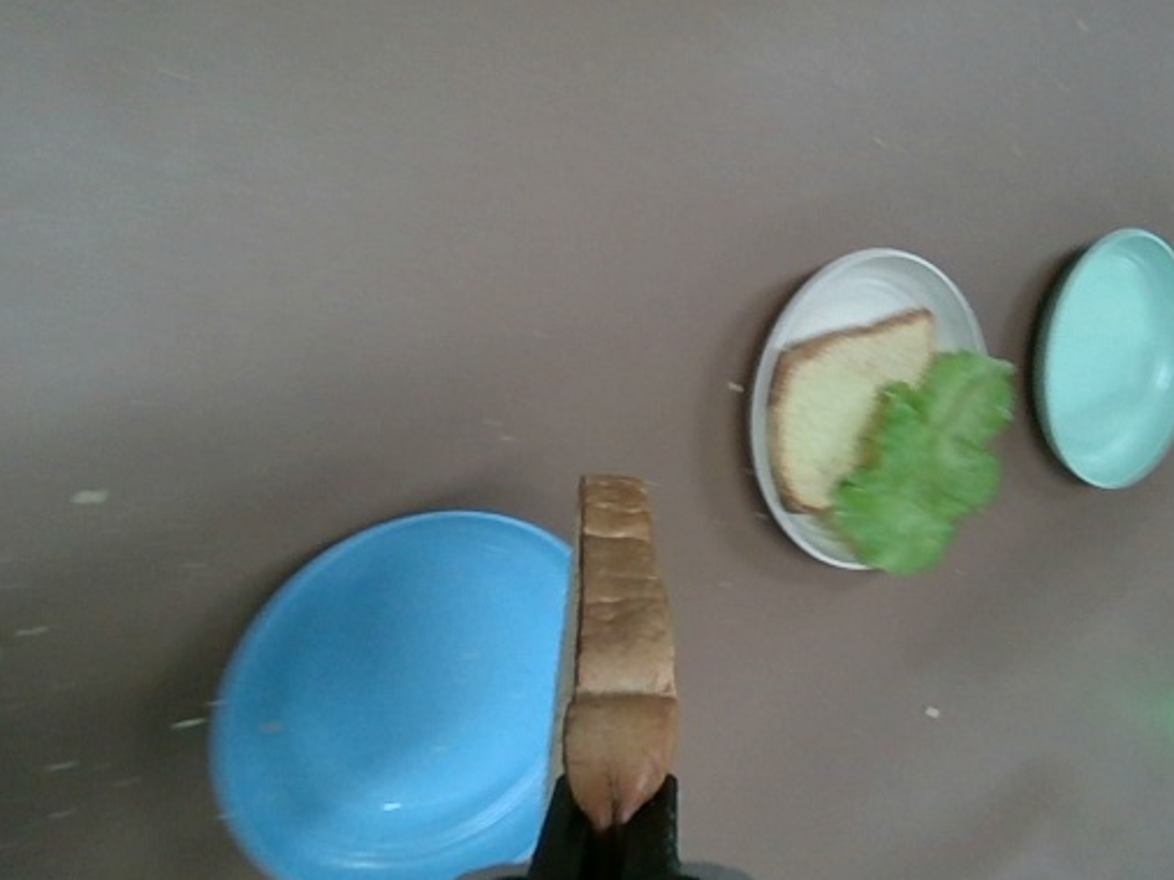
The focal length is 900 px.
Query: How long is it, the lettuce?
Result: 6.2 inches.
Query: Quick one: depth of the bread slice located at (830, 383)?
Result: 21.0 inches.
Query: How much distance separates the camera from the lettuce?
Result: 22.5 inches.
